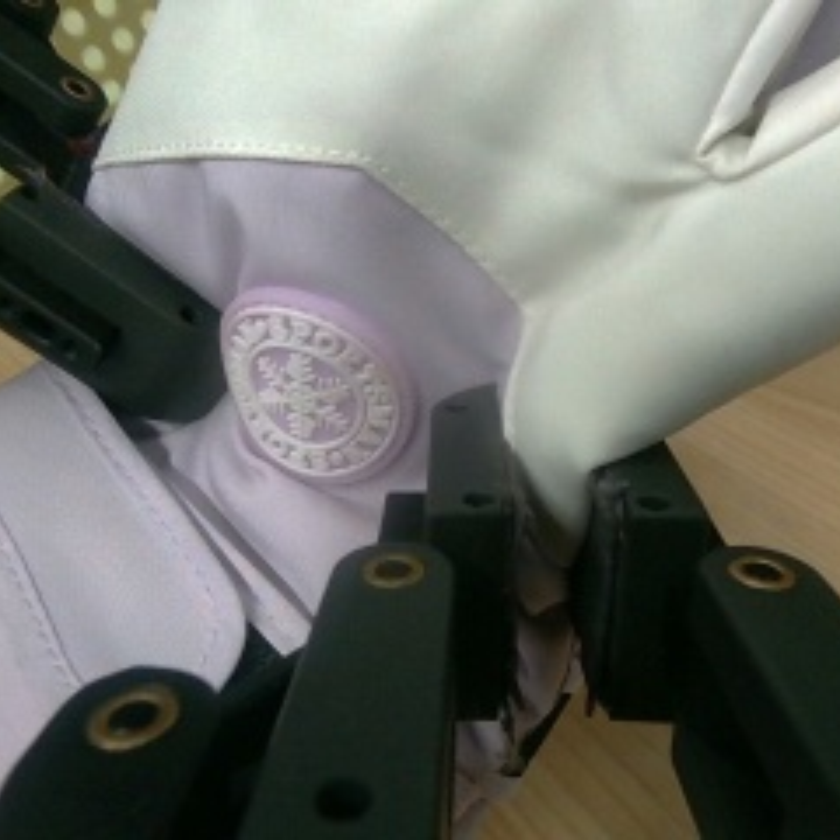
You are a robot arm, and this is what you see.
To make the glove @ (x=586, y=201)'s bounding box enclose the round snowflake badge as well, do you extend it on the right or left side?
a) left
b) right
Answer: a
Setting something down next to the glove but not between the glove and the round snowflake badge, which side of the glove should it go, right or left?
a) right
b) left
Answer: a
